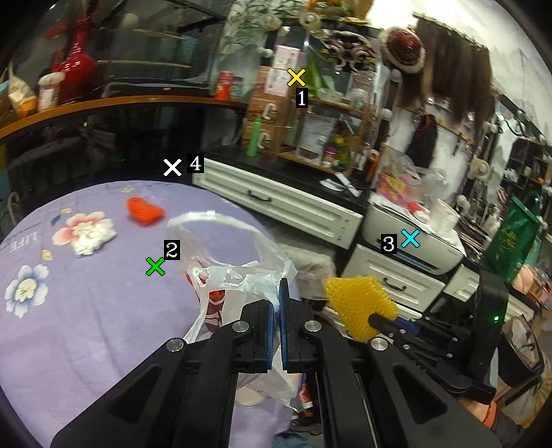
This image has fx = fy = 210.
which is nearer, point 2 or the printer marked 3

Point 2

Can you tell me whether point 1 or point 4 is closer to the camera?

Point 1

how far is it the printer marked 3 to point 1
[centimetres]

81.2 cm

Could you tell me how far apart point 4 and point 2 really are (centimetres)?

142.2 cm

